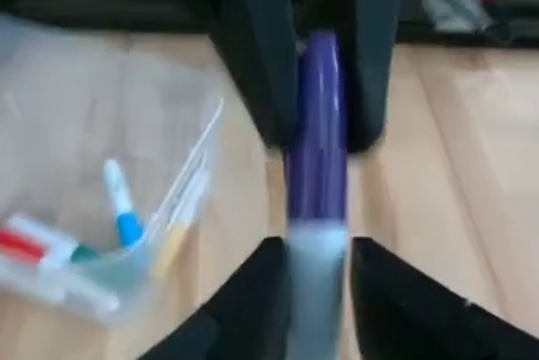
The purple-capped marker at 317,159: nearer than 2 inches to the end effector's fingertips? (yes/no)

yes

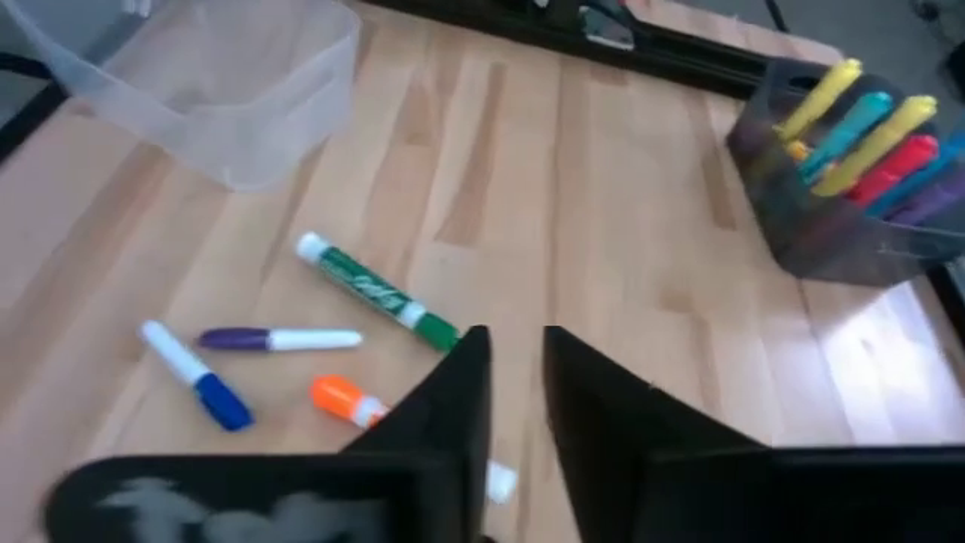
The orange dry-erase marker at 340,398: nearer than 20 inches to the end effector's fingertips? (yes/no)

yes

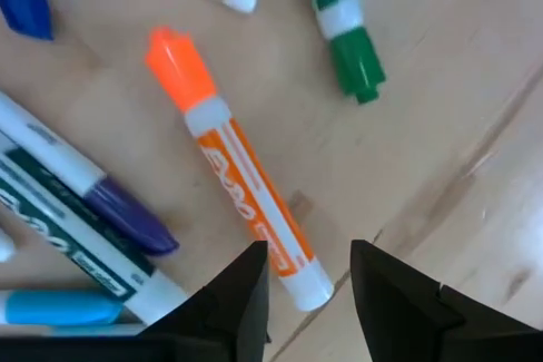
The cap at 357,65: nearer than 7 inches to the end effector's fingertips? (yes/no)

yes

